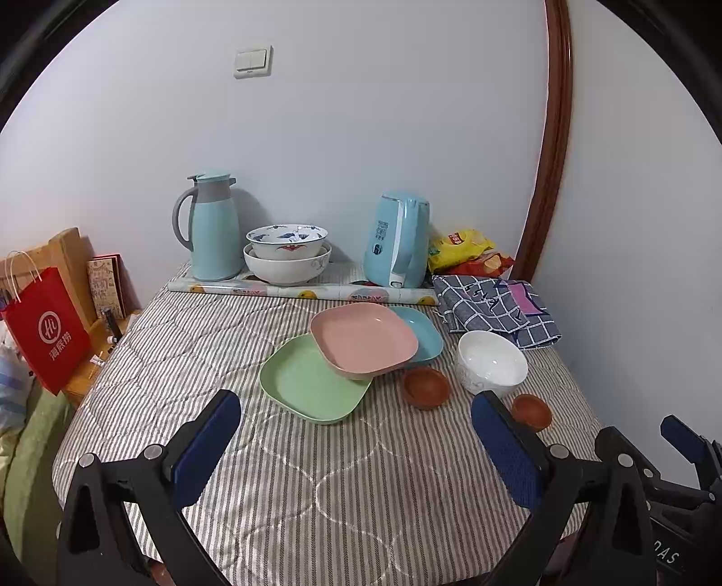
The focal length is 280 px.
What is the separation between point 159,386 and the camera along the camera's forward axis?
33.1 centimetres

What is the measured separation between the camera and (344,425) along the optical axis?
1.096 feet

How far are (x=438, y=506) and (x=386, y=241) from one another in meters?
0.48

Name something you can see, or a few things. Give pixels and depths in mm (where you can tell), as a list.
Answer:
- thermos [210, 226]: 513 mm
- red bag [45, 329]
- pink plate [364, 338]: 423 mm
- white bowl [492, 363]: 421 mm
- blue kettle [397, 248]: 542 mm
- blue plate [422, 332]

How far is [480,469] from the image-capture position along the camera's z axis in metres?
0.29

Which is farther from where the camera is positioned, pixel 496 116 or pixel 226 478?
pixel 496 116

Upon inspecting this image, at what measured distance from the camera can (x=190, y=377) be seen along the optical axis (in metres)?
0.36

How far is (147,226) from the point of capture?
23.63 inches

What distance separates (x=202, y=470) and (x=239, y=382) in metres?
0.33

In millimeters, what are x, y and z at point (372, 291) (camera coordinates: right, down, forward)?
(31, -44, 558)

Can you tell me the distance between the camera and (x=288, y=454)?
0.29m

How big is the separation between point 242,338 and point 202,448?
39.8 cm

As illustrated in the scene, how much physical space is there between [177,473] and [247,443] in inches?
10.70

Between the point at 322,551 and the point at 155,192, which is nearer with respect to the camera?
the point at 322,551

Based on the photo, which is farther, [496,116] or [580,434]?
[496,116]

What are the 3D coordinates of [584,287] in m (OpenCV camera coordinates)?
(0.569, -0.066, 0.519)

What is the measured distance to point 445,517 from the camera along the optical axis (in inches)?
9.33

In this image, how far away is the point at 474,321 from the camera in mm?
465
